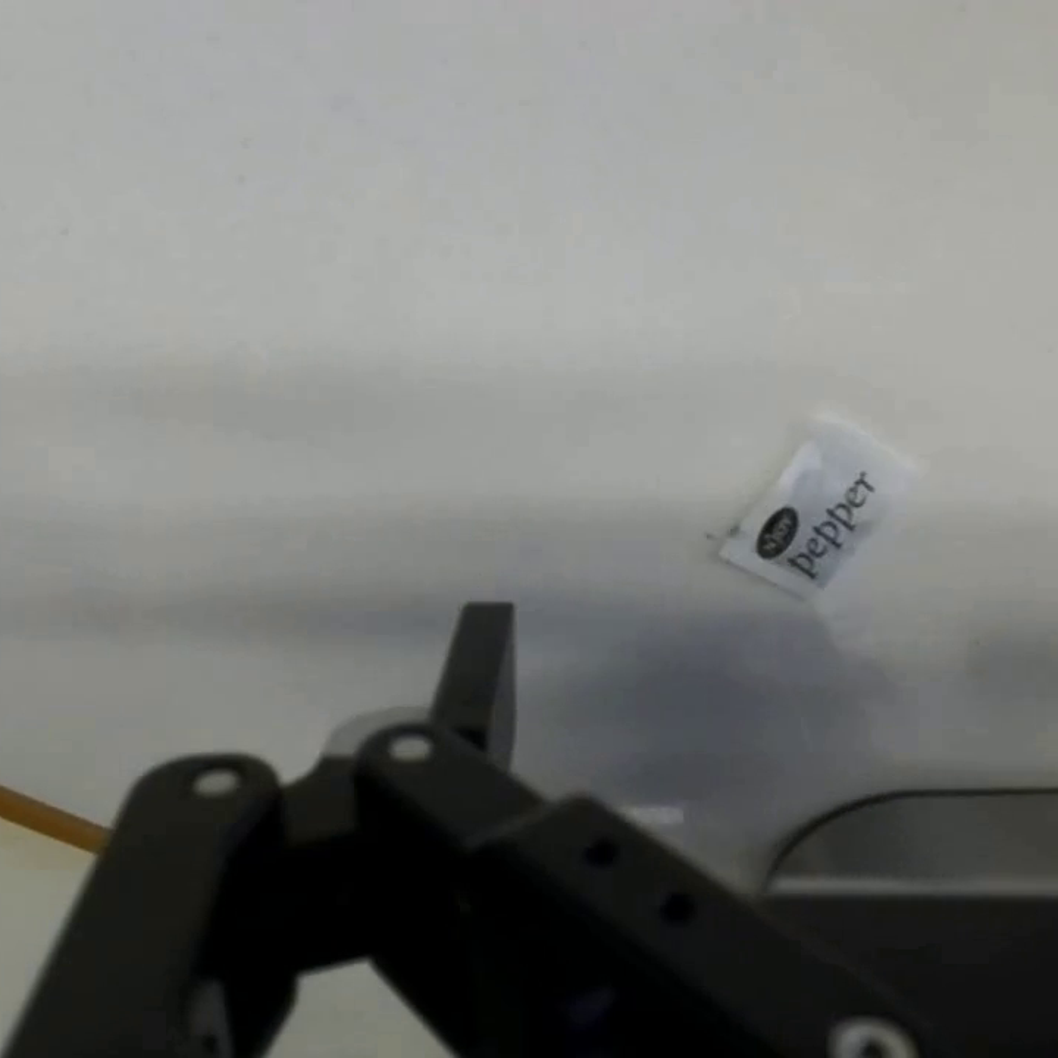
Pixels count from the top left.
How much does the white sachet @ (826, 509) measure along its longest side? Report lengths in meters. Return JSON. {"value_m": 0.04}
